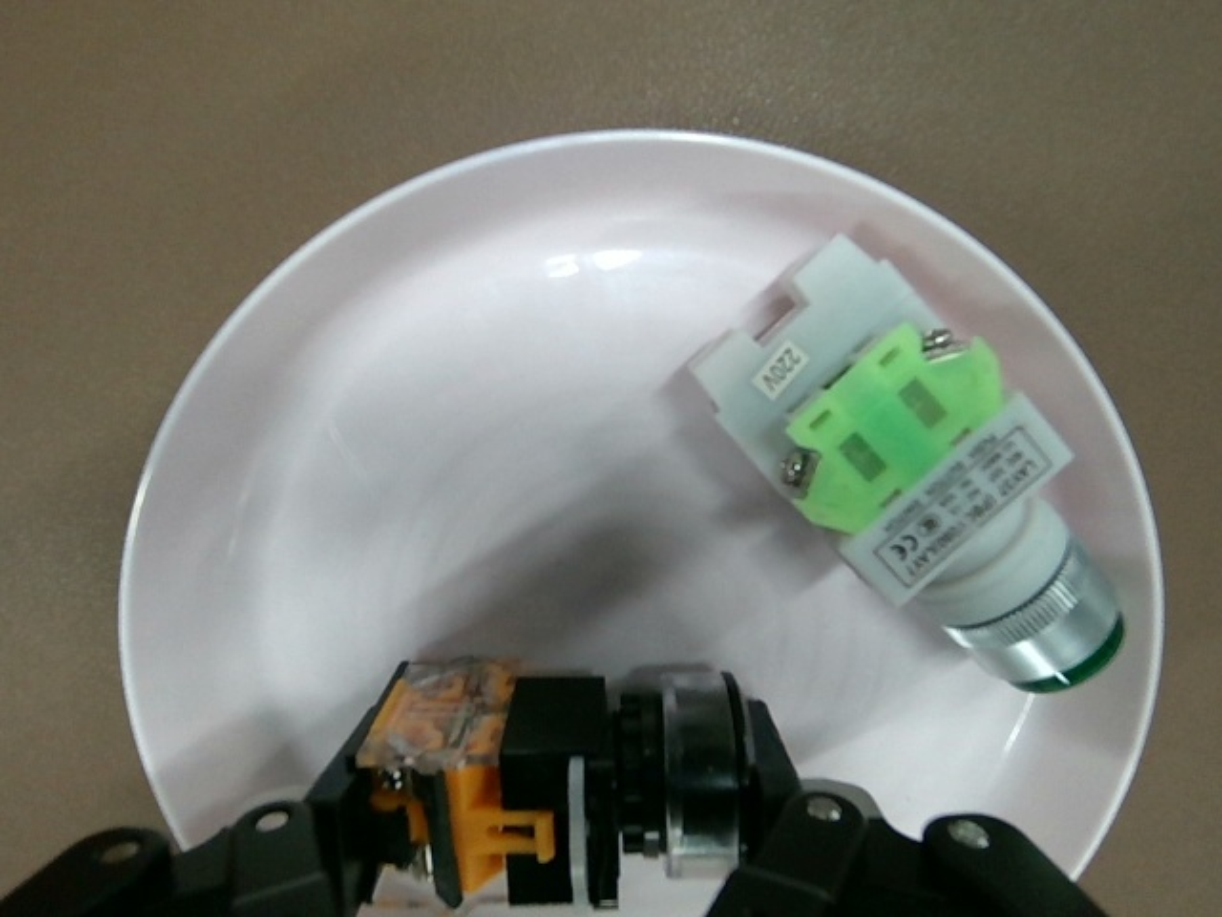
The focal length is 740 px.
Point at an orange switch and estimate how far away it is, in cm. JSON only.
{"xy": [518, 772], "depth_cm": 11.5}
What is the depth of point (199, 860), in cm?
10.8
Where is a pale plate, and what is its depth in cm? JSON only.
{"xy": [440, 440], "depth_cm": 13.9}
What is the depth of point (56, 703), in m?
0.153
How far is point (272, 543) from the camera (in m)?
0.141
